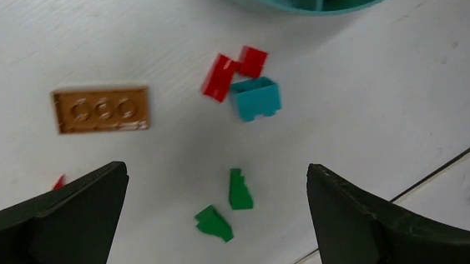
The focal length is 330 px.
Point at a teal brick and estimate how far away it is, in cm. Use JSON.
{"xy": [257, 97], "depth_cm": 23.1}
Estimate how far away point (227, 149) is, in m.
0.27
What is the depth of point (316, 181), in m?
0.13
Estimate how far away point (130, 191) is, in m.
0.27
